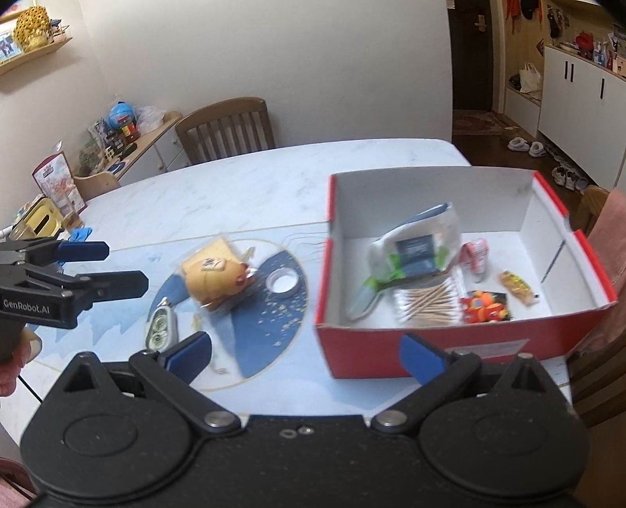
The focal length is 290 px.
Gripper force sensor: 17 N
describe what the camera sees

A black gripper with blue pads faces a marble-look dining table with a few loose items on it and an open box of small goods, with chairs and cabinets behind.

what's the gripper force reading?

17 N

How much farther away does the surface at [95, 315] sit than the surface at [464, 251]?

about 4 inches

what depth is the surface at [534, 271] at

about 12 inches

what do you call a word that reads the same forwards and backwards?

It's called a palindrome.

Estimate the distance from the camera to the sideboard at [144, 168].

about 37 inches

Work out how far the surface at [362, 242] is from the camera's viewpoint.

about 16 inches

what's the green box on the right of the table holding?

Box is red and white, not green

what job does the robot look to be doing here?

It seems to be moving small items between the table and the open box.

